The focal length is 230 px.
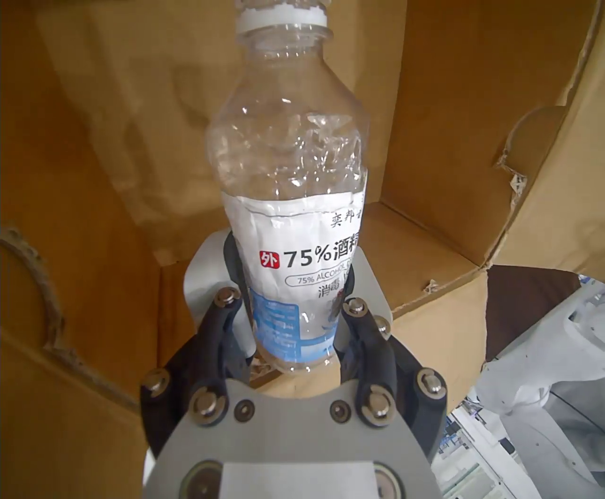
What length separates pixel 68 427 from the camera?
75 millimetres

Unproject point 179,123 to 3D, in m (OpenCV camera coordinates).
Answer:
(-0.093, -0.105, 0.178)

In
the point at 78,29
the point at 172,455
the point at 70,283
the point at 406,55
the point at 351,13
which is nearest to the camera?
the point at 172,455

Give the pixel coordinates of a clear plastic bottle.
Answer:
[288, 156]

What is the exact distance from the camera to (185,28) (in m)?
0.148

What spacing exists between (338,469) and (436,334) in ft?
0.636

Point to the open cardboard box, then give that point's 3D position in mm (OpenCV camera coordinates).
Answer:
(93, 141), at (-152, -83, 160)

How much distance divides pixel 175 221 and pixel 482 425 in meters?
4.679

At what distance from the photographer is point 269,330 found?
110mm

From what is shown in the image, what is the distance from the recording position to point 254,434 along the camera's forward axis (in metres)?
0.055

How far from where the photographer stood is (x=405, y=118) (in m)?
0.237

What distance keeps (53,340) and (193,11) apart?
216 mm

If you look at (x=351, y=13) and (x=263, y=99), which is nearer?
(x=263, y=99)

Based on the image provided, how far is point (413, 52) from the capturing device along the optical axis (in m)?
0.200

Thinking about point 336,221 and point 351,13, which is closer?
point 336,221

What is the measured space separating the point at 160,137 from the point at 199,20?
8.9cm

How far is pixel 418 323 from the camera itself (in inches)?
7.51

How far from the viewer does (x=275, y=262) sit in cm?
8.6

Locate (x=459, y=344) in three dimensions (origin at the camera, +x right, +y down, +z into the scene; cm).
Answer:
(16.3, 9.2, 21.6)
